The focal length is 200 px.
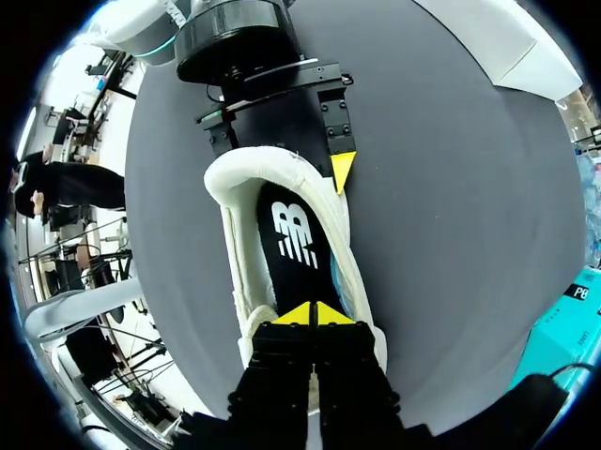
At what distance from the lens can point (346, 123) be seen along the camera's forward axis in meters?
0.133

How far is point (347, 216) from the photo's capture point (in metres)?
0.182

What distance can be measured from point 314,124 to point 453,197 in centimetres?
16.4

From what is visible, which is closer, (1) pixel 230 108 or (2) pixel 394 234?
(1) pixel 230 108

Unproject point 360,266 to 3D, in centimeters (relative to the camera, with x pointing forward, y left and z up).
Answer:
(18.9, -4.5, -3.5)

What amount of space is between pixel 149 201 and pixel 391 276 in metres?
0.366

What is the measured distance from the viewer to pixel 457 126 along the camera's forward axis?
0.156 metres

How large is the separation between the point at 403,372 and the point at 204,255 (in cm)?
29.8

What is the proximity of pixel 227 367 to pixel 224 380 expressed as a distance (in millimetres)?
43

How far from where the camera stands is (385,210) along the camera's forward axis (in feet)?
0.592

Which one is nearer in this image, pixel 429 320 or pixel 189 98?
pixel 429 320

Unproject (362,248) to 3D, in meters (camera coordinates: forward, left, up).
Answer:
(0.187, -0.046, -0.017)

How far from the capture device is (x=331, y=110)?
129 millimetres

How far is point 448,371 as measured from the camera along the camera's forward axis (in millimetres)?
175

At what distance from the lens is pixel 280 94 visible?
0.419 feet

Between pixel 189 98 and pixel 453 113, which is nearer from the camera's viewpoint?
pixel 453 113

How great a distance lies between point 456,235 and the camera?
16.8 cm
